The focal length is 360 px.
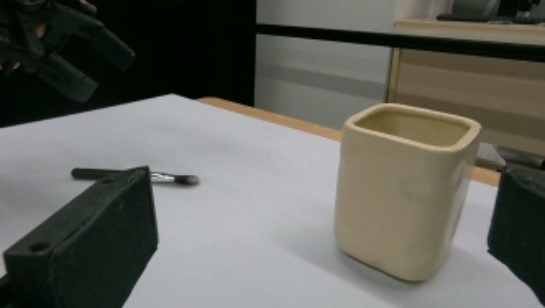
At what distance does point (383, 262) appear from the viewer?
24.7cm

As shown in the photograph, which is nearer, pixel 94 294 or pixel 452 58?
pixel 94 294

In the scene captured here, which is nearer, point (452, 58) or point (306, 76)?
point (452, 58)

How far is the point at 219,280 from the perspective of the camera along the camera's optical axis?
0.253 m

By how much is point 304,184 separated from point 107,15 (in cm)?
127.1

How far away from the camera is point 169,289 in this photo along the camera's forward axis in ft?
0.806

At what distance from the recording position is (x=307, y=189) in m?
0.377

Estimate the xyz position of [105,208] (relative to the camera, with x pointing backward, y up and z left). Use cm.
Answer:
(-7.2, -1.1, 3.3)

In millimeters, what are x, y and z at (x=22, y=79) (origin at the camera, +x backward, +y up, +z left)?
(-1207, 246, 821)

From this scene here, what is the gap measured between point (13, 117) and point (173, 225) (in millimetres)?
1199

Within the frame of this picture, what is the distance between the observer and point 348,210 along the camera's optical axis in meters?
0.255

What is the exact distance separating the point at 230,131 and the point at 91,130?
209 mm

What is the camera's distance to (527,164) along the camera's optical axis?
1.791 m

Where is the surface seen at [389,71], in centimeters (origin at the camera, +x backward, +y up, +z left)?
(-147.4, 34.8, -49.3)

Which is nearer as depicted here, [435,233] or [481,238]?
[435,233]

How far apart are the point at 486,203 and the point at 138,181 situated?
1.193 ft

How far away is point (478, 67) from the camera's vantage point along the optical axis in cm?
126.2

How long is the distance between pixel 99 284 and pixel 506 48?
3.688 ft

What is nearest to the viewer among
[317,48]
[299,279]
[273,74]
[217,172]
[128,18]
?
[299,279]

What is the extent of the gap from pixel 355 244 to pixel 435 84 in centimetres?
131.0

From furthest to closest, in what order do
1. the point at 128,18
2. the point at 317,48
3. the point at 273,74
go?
the point at 273,74 → the point at 317,48 → the point at 128,18

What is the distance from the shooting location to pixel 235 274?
0.849 feet

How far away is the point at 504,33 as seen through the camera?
3.771 feet
